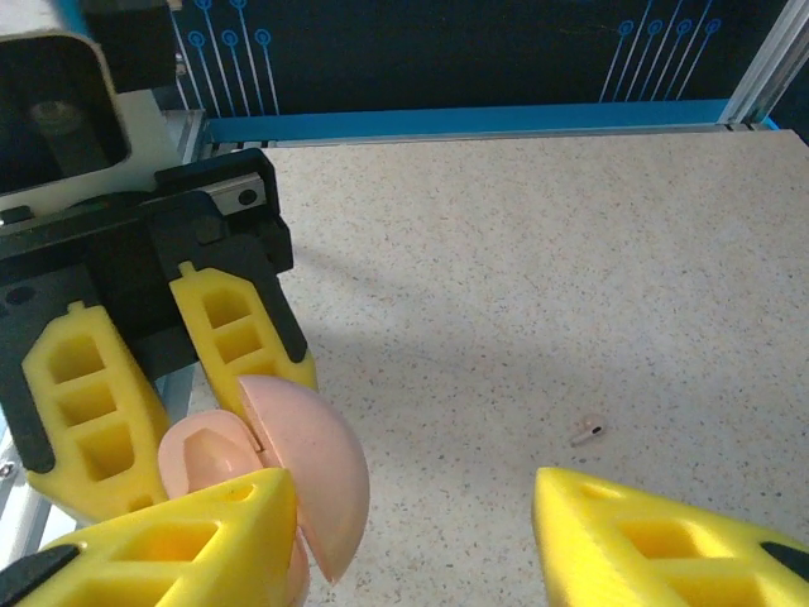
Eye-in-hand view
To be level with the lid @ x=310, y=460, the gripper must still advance 0.3 inches.
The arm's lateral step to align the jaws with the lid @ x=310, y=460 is 0.8 inches to the left.
